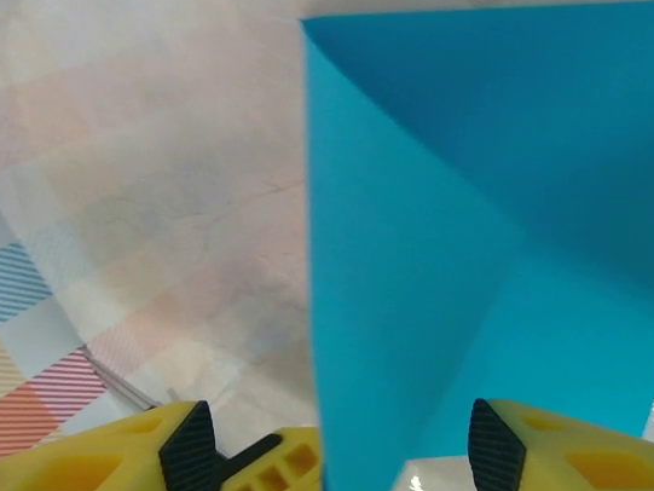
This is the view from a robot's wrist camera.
Input: Which is closest to the camera between point x=515, y=336 and point x=576, y=110?
Output: Point x=576, y=110 is nearer the lens.
Input: How far is point x=48, y=448 located from point x=59, y=247?
Output: They're about 423 millimetres apart.
Input: Which of these two is further from the camera: point x=59, y=247, point x=96, y=397?
Output: Point x=96, y=397 is further away.
Input: In this photo, does point x=174, y=431 lie less than 100 millimetres from the point the shot was taken from? Reply YES or NO.
Output: YES
Input: I need to know: is point x=48, y=448 nearer the camera than point x=207, y=284 is? Reply YES or NO.
Output: YES
